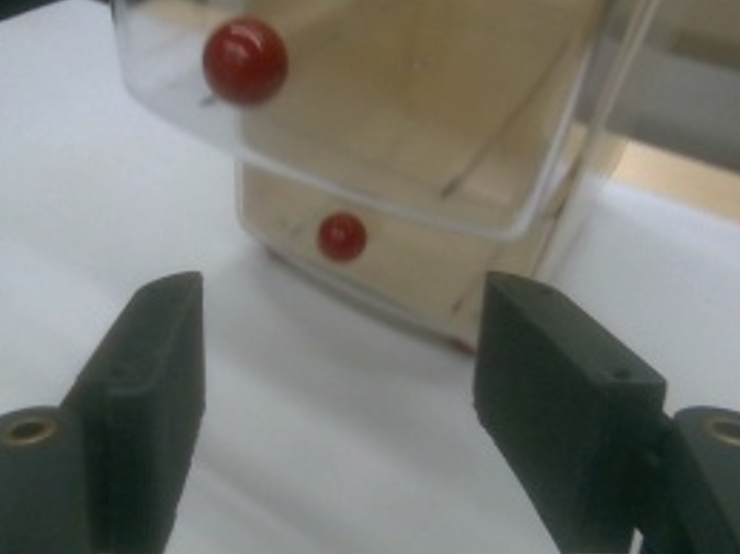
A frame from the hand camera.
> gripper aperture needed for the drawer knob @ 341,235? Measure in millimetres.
16 millimetres.
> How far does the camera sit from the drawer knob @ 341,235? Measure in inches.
8.2 inches.
